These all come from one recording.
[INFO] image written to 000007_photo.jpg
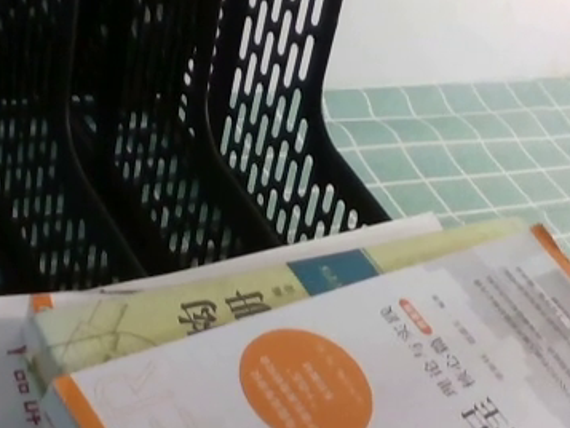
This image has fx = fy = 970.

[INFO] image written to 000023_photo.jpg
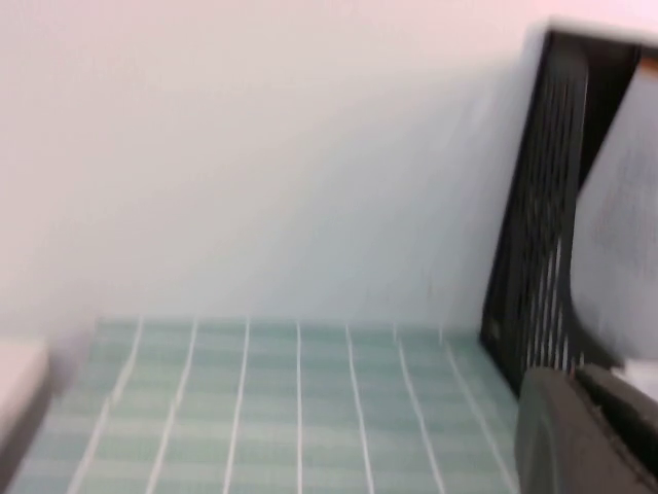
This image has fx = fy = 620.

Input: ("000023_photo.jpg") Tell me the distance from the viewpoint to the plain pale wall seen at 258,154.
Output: 56.0 cm.
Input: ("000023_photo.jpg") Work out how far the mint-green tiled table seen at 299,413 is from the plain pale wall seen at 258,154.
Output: 22.8 cm.
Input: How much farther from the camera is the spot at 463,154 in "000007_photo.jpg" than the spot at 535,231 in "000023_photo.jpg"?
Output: 30.1 cm.
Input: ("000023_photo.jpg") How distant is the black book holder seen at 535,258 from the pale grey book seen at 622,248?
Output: 6.9 cm.
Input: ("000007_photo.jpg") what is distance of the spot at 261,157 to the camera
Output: 63.2 cm.
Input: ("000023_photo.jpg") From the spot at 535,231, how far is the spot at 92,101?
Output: 39.1 cm.
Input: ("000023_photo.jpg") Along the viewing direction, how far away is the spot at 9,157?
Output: 53.3 cm.
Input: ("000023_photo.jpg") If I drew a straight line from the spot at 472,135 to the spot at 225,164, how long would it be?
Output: 22.7 cm.
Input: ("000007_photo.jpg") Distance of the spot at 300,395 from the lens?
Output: 35.1 cm.
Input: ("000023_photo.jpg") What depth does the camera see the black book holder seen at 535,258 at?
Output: 54.2 cm.
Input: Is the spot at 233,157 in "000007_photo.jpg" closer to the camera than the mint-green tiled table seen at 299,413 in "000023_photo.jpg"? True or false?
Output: False.
